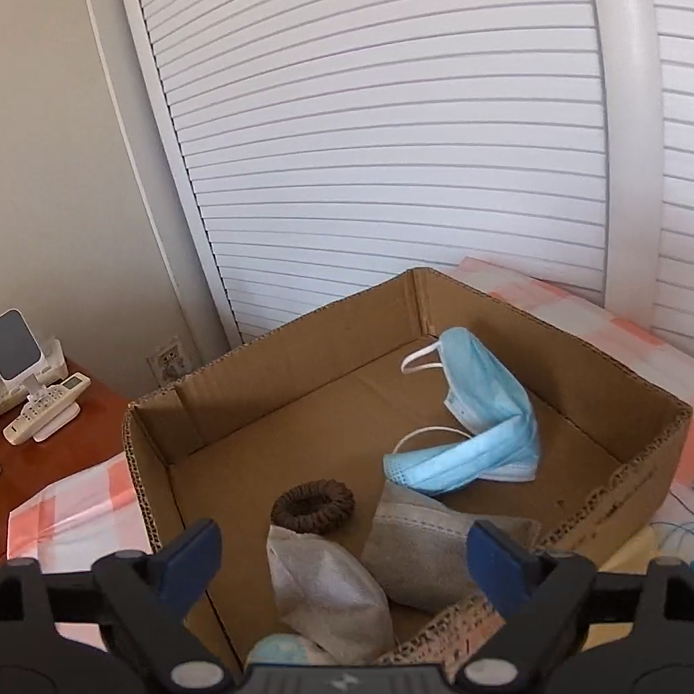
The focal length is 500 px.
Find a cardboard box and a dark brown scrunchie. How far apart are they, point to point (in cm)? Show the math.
Cardboard box: at (314, 399), depth ≈ 37.9 cm
Dark brown scrunchie: at (314, 508), depth ≈ 26.7 cm
Gap in the image plane ≈ 6.2 cm
Depth gap = 37.9 − 26.7 = 11.2 cm
Straight-line distance = √(gap in the image plane² + depth gap²) = √(6.2² + 11.2²) = 12.8 cm
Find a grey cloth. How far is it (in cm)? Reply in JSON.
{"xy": [329, 599], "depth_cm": 20.1}
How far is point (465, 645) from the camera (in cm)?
17.5
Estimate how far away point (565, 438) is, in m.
0.29
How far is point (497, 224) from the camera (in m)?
0.49
